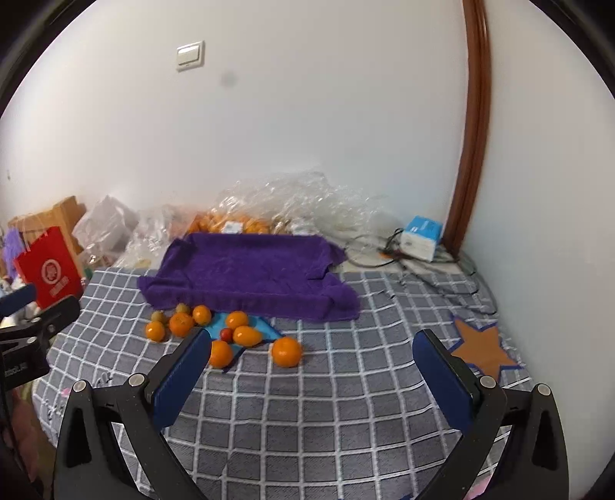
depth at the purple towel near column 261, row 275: 0.457m.
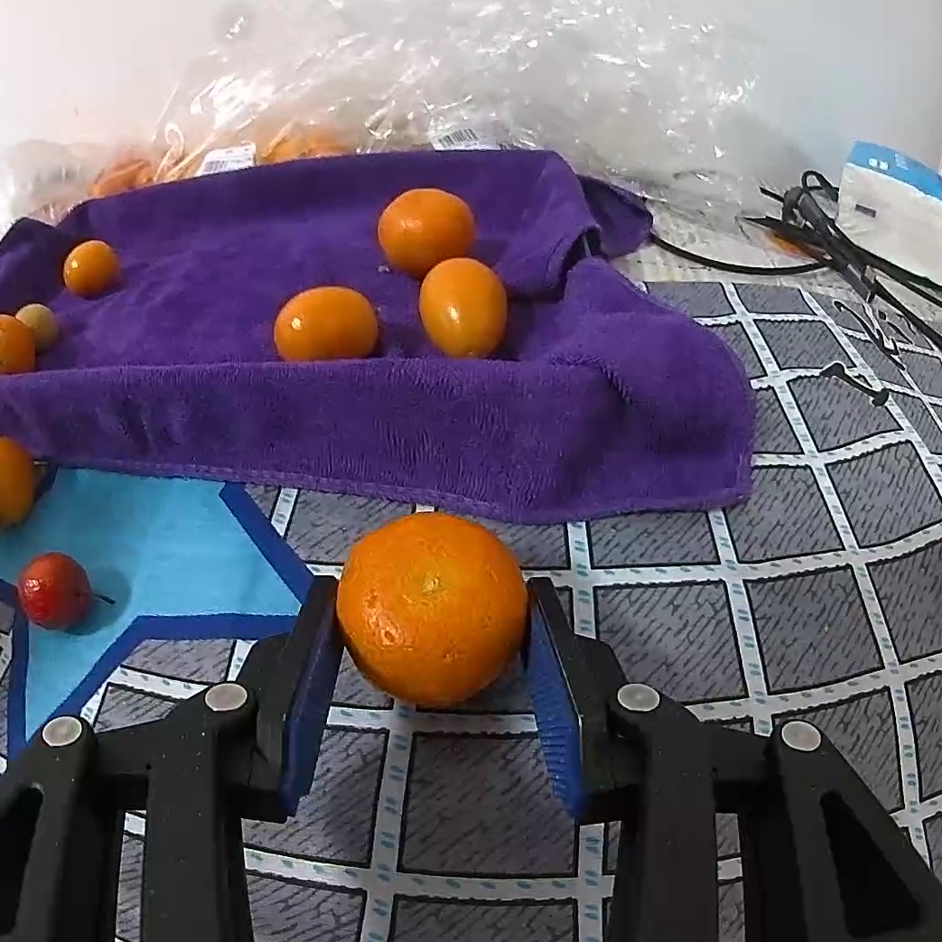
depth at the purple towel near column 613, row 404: 0.138m.
